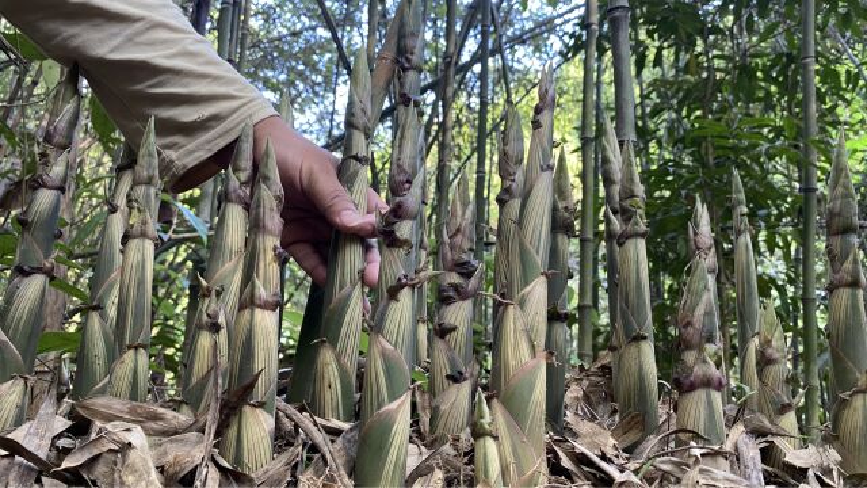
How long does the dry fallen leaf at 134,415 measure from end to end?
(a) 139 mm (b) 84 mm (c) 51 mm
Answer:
(b)
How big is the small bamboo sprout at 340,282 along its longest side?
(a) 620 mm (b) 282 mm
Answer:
(b)
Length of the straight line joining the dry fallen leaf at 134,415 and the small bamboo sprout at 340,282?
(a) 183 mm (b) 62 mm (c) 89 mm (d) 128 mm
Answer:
(a)
